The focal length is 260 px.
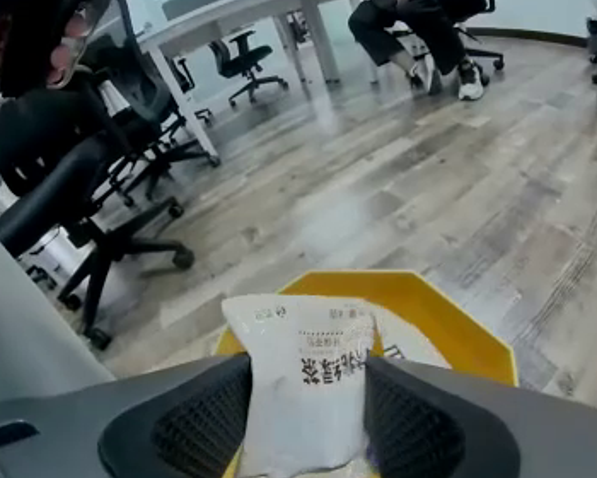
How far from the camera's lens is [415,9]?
74.1cm

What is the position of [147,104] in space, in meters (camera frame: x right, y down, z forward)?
(-0.710, -0.624, 1.033)

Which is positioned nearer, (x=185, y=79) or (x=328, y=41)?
(x=328, y=41)

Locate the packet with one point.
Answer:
[304,388]

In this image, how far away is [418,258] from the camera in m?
0.526

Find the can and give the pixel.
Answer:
(451, 309)

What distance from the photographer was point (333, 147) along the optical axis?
40.81 inches

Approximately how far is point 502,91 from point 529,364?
50.68 inches

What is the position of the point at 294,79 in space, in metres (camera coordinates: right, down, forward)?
(-0.052, -1.746, 2.560)

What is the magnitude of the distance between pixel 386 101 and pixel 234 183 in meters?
0.908

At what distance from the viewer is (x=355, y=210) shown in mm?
707

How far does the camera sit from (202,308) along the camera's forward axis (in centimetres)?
64.7

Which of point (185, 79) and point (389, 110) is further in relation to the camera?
point (185, 79)

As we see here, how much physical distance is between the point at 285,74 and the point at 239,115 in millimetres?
1178

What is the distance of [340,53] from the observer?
121.97 inches

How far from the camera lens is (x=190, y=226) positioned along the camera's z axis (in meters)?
0.978

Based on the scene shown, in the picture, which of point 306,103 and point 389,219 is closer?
point 389,219

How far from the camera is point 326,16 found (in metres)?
3.307

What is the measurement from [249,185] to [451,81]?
1290 millimetres
